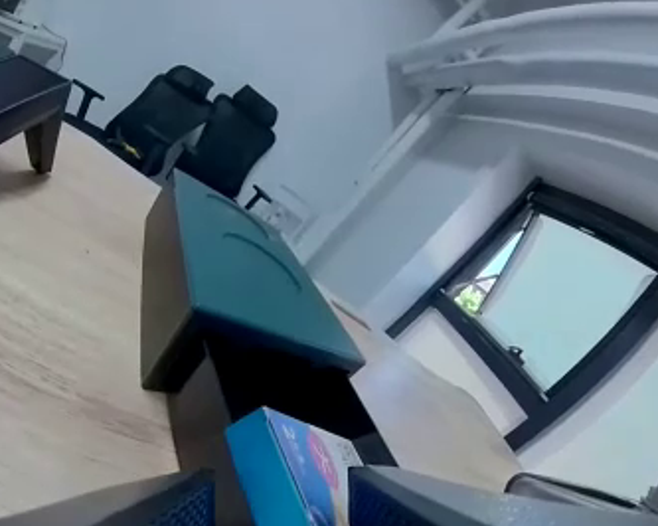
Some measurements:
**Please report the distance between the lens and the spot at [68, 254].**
7.1 in

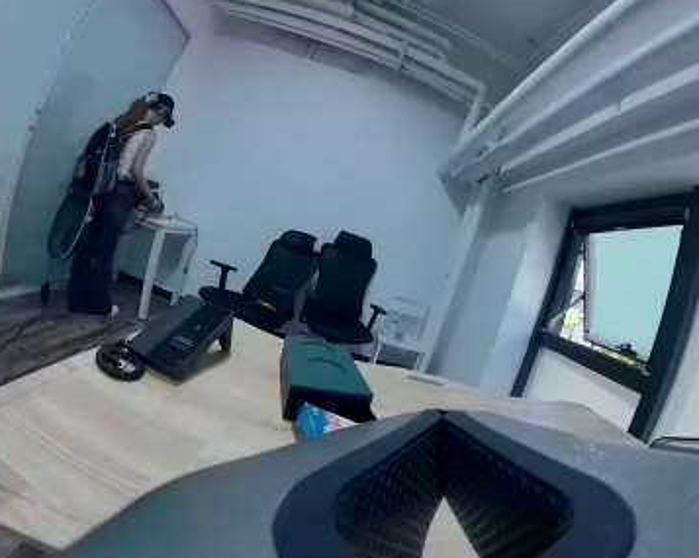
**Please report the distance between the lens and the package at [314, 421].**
16.0 in

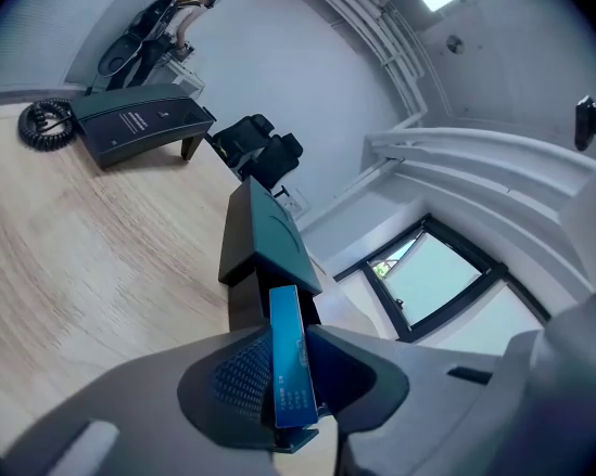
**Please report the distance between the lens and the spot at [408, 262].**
63.5 in

